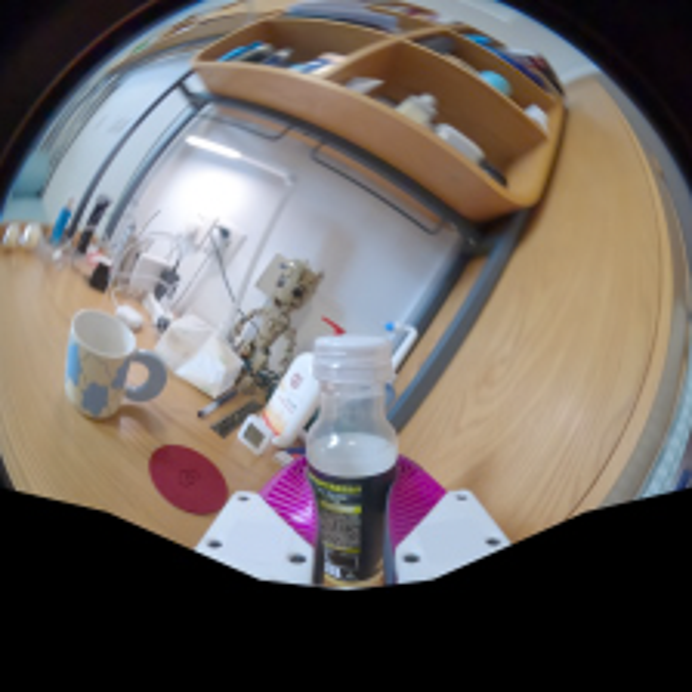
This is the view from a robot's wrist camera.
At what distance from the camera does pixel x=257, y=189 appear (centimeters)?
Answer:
Estimated at 53.9 cm.
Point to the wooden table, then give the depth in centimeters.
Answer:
x=573, y=341, 20.1 cm
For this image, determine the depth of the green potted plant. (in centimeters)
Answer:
No green potted plant in view, so I can't say.
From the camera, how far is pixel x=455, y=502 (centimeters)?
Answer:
8.6 cm.
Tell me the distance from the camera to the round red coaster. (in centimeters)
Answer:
Around 20.9 cm.
